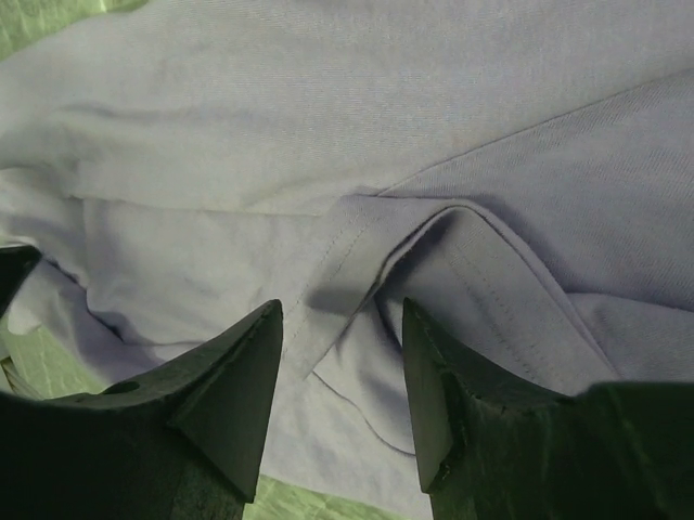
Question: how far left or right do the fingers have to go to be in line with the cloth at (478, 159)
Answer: It's 4.3 cm right.

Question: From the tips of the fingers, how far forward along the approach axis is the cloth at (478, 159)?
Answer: I'd say 2.6 cm.

